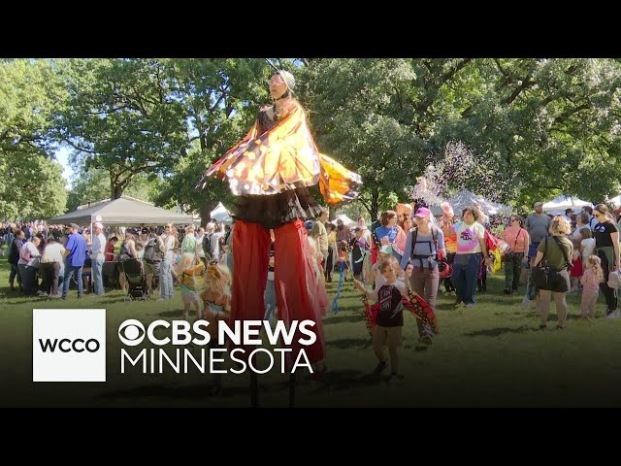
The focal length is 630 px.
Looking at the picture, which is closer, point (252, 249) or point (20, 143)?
point (252, 249)

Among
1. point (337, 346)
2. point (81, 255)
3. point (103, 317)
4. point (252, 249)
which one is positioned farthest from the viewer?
point (81, 255)

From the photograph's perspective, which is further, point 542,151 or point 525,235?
point 542,151

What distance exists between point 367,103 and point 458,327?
34.7 ft

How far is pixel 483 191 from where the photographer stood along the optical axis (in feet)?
55.3

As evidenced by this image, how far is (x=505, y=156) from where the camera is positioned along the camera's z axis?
17125 millimetres

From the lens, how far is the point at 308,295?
12.9 ft

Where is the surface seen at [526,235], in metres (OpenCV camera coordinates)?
(3.70, 0.04, 10.85)

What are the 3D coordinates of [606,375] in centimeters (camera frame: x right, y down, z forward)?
(240, 115, 512)

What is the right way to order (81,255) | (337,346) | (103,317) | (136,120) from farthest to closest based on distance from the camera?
(136,120), (81,255), (337,346), (103,317)

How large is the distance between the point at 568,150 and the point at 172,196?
12.1 metres

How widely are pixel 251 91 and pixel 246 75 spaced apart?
0.52m

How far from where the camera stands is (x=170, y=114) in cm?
1944

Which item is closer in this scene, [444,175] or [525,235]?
[525,235]

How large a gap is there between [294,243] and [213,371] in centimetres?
138

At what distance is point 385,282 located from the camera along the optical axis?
5.08 meters

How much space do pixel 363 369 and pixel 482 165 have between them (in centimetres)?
1252

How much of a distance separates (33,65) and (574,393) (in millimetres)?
26604

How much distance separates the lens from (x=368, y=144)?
1620cm

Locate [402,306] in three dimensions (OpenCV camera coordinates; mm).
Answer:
(724, 578, 4992)

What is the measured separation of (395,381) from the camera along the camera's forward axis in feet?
15.8

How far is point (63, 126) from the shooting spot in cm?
2294

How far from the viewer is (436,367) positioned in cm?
546
